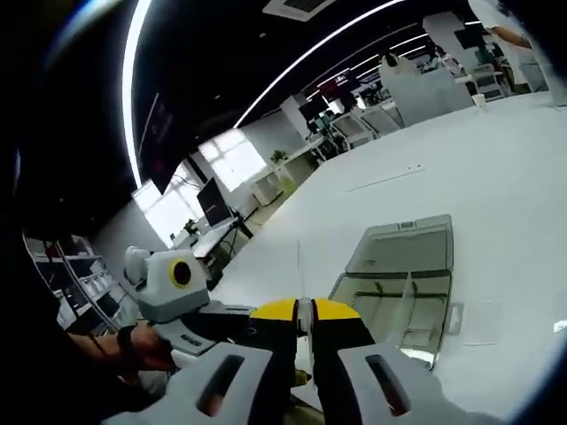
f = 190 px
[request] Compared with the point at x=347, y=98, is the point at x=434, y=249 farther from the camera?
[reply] No
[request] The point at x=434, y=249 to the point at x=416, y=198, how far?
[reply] 19 centimetres
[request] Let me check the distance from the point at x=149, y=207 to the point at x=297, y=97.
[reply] 546 centimetres
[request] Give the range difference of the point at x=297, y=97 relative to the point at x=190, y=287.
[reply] 514 centimetres
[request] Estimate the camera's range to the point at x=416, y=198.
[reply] 36 centimetres
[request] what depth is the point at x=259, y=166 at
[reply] 550 centimetres
